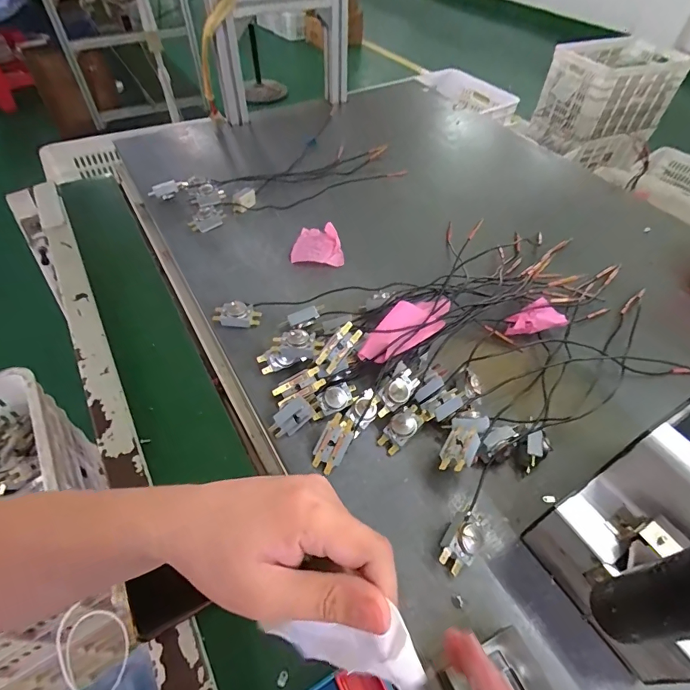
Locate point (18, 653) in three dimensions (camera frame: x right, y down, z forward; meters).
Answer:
(-0.486, 0.460, 0.615)

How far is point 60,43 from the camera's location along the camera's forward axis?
1.50 metres

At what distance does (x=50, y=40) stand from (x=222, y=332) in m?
1.74

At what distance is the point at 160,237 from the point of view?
24.92 inches

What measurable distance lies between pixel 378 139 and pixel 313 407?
786 millimetres

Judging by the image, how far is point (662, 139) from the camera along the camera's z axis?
6.557 ft

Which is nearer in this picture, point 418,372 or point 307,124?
point 418,372

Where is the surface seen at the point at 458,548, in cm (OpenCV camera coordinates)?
(9.8, 17.7, 35.9)

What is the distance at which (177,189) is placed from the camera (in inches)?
27.03

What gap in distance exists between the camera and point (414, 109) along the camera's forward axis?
3.375ft

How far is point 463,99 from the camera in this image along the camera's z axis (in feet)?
5.17

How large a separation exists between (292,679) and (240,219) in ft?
1.98

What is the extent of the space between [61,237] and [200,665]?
65.4 cm

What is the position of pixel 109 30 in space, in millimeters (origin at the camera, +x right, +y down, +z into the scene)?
(-1203, -1609, 2110)

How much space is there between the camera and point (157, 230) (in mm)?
645

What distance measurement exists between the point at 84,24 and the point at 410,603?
9.255 ft

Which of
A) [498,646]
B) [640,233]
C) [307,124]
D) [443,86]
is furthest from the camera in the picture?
[443,86]

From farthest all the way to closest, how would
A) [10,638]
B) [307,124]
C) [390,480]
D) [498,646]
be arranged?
[307,124], [10,638], [390,480], [498,646]

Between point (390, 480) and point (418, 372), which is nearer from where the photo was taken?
point (390, 480)

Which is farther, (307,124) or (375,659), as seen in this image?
(307,124)

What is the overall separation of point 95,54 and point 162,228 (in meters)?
1.56

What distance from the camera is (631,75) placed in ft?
5.77

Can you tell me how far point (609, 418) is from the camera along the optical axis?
446mm
